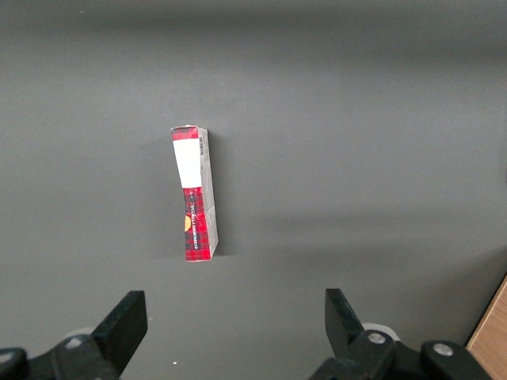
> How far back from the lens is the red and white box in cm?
Roughly 43.3 cm from the viewpoint.
